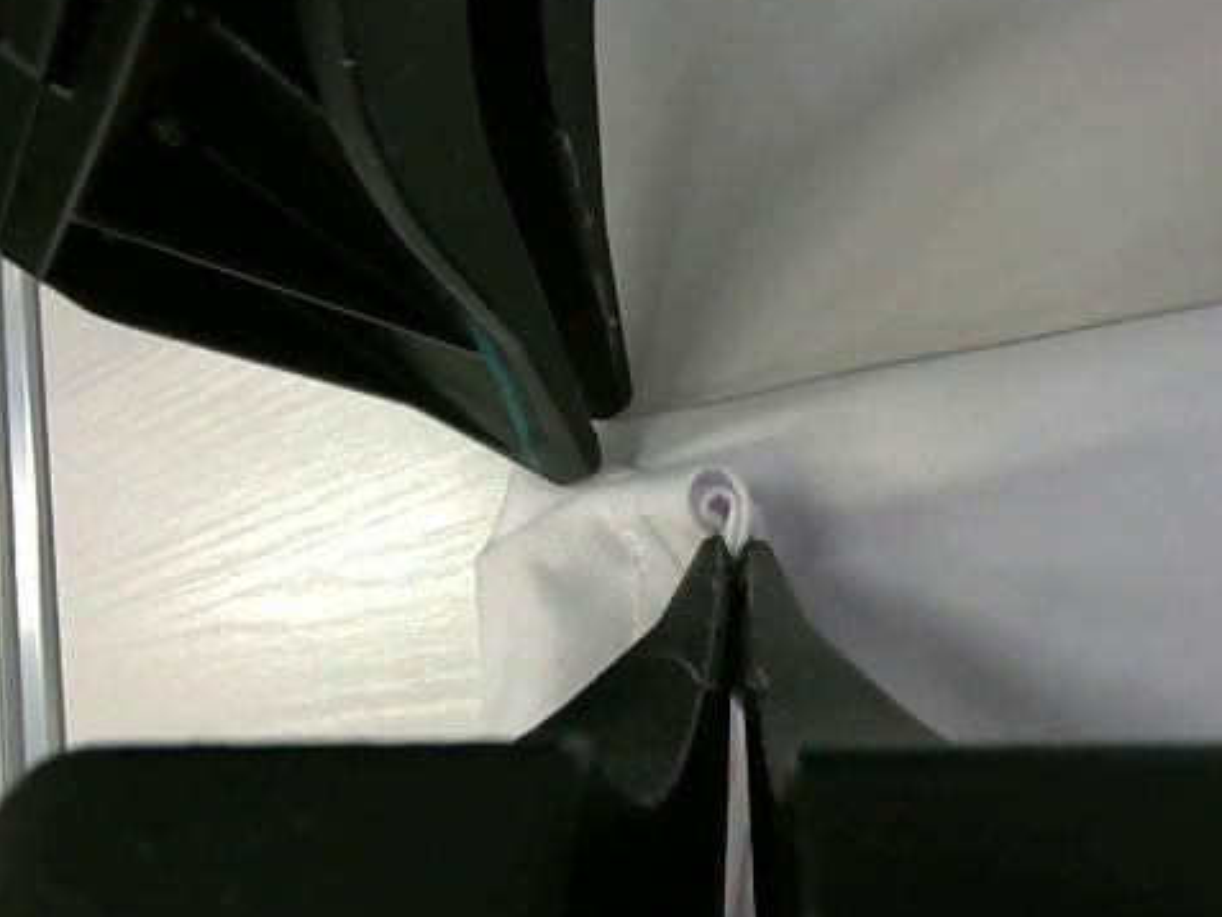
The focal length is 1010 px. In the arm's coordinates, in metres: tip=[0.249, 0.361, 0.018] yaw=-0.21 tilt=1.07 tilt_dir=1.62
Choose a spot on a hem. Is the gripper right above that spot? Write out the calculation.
Hem: at (723, 505)
Where the gripper would land: (764, 575)
Error right in the image ≈ -0.003 m
Error up in the image ≈ 0.011 m
Image right, in the arm's axes = (cos(yaw), sin(yaw)) = (cos(-0.21), sin(-0.21)) = (0.978, -0.208)
Image up, in the arm's axes = (-sin(yaw), cos(yaw)) = (0.208, 0.978)
Move = error right × image right + error up × image up = -0.003 × (0.978, -0.208) + 0.011 × (0.208, 0.978) = (-0.001, 0.011) m
Target = tip + move = (0.249, 0.361) + (-0.001, 0.011) = (0.248, 0.372) m
Distance to move = √((-0.001)² + 0.011²) = 0.011 m
Lined up (within 0.02 m)? 0.011 < 0.02, so yes
